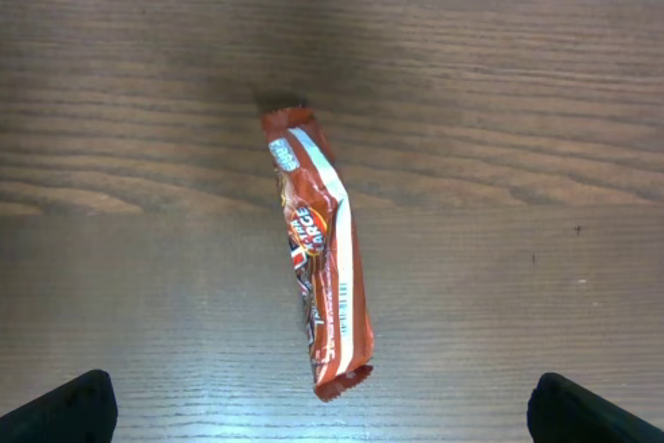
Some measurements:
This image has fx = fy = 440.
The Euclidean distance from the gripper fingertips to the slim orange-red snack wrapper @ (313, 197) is 17 cm.
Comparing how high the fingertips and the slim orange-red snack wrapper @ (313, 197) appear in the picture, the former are lower.
